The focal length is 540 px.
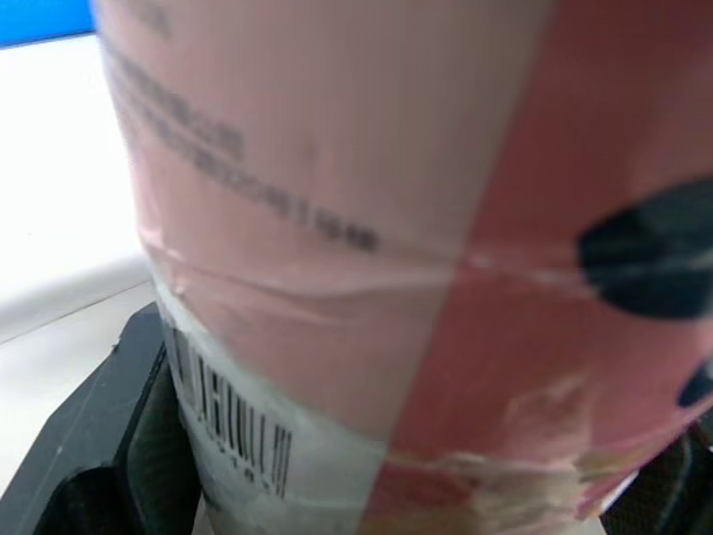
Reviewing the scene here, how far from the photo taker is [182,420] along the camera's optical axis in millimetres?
69

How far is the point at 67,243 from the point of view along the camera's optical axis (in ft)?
0.394

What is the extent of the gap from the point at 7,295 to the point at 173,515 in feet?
0.223

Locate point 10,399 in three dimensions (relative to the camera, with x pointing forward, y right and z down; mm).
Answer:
(95, -62, 24)

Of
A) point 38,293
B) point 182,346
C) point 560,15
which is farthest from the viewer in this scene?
point 38,293

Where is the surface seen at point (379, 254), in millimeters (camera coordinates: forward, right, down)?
(47, 2, -1)

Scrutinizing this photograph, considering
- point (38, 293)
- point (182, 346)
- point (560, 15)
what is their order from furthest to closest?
point (38, 293)
point (182, 346)
point (560, 15)

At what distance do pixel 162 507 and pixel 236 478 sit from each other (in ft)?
0.039

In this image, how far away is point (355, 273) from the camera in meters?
0.048

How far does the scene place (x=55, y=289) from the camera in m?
0.112

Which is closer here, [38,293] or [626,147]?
[626,147]

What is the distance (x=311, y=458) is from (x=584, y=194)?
0.119 ft

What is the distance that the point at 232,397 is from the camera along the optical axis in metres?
0.056

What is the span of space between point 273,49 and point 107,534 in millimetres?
57

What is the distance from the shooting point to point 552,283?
4.7 centimetres

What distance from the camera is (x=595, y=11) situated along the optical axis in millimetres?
38

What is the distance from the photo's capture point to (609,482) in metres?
0.065

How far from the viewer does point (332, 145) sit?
0.044m

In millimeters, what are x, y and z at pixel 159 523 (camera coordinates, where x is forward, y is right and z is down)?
(66, -24, 31)

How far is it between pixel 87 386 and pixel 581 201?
6.0 cm

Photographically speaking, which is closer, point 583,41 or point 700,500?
point 583,41

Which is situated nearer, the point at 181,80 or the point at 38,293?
the point at 181,80
